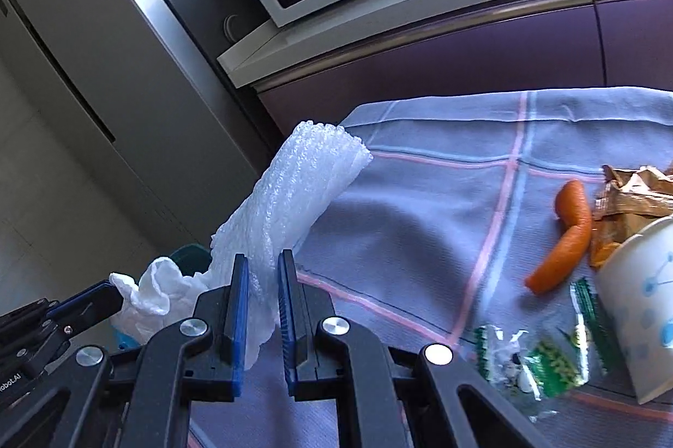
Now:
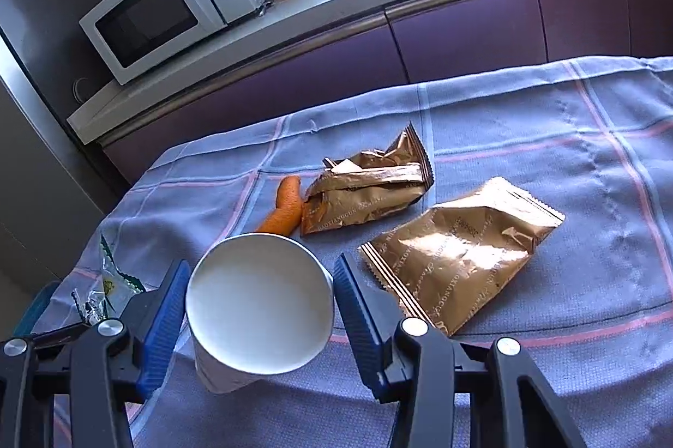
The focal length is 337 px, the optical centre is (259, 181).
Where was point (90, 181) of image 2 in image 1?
[239, 129]
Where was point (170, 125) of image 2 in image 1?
[346, 76]
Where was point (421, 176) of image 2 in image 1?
out of view
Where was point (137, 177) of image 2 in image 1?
[293, 130]
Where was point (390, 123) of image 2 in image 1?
[652, 133]
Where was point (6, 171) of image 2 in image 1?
[138, 111]
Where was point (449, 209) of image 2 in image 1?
out of view
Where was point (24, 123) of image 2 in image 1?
[165, 60]
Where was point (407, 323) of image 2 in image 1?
on the gripper
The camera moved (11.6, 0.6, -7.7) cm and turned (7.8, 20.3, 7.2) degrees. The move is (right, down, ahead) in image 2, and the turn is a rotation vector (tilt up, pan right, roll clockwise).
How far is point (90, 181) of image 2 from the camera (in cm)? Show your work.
Match in image 1: (239, 129)
Lens distortion: too large to triangulate
Depth ≈ 78.4 cm
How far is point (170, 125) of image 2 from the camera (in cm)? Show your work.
Match in image 1: (346, 76)
Lens distortion: too large to triangulate
Depth ≈ 71.3 cm
